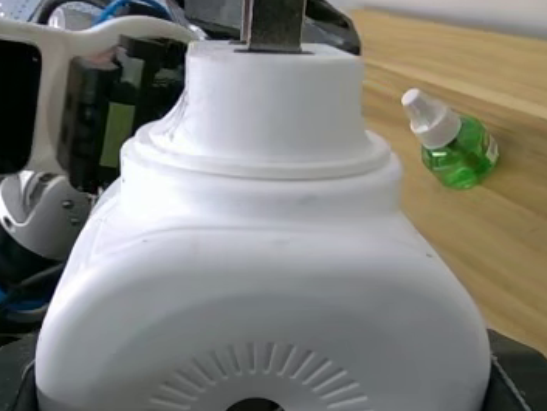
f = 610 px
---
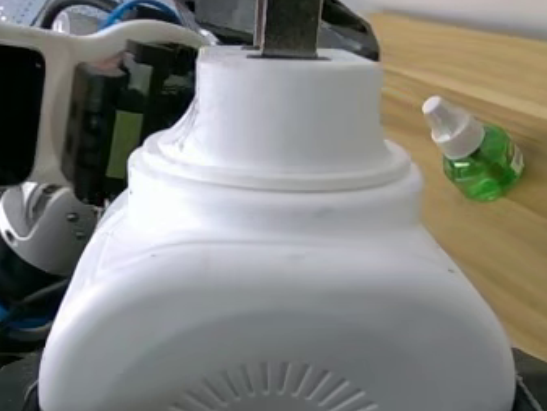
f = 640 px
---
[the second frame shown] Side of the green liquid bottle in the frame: right.
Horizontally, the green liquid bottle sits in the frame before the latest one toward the right.
